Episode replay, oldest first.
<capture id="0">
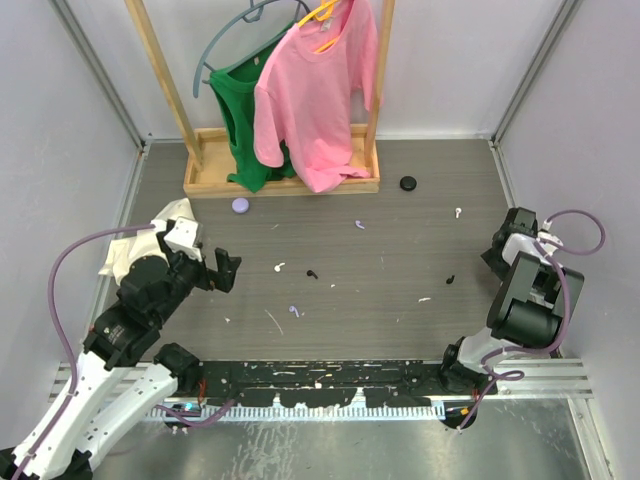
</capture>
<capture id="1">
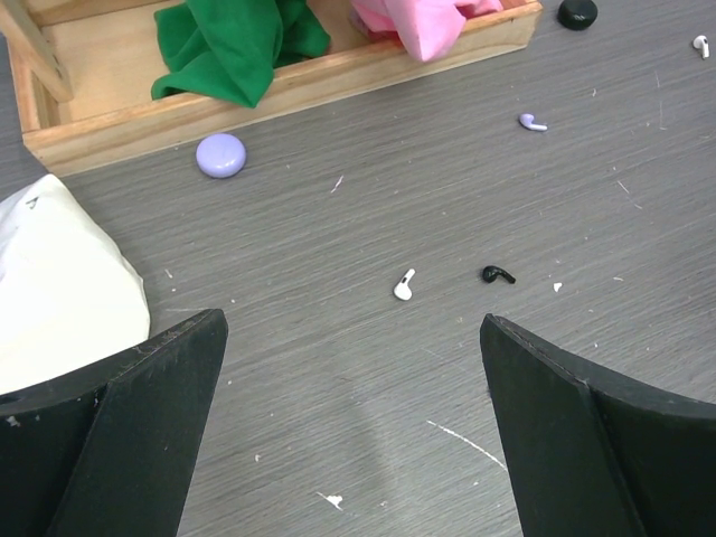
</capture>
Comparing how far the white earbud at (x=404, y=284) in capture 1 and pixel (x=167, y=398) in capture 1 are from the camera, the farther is the white earbud at (x=404, y=284) in capture 1.
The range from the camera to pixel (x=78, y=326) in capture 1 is 0.333 m.
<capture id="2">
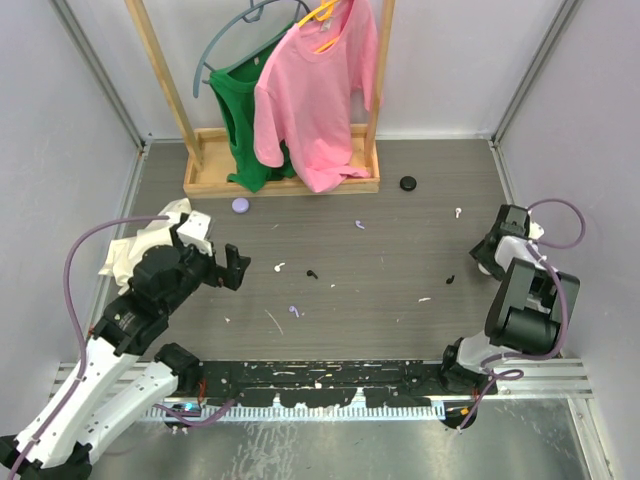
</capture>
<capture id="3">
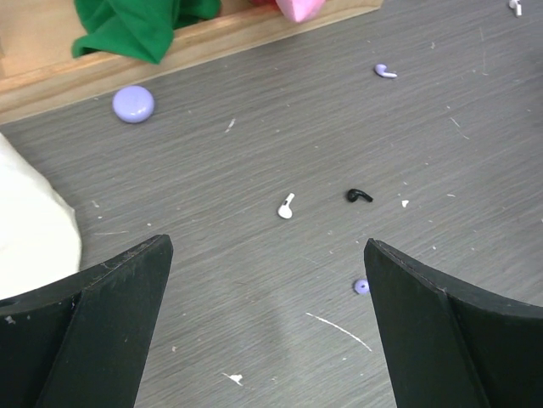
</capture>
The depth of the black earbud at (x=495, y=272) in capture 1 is 0.414 m.
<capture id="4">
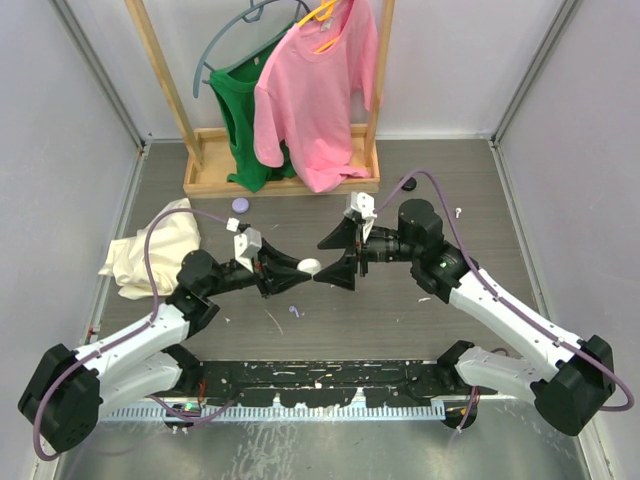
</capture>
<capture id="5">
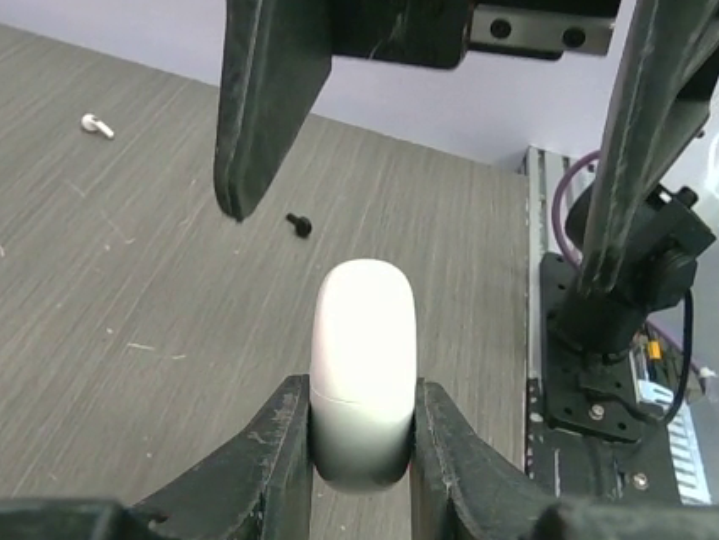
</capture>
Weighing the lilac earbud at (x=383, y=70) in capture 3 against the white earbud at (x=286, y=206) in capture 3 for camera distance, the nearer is the white earbud.
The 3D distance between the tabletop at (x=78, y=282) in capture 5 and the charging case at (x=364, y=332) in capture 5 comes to 0.402 m.
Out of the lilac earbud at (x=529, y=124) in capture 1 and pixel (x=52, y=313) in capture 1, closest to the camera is pixel (x=52, y=313) in capture 1.
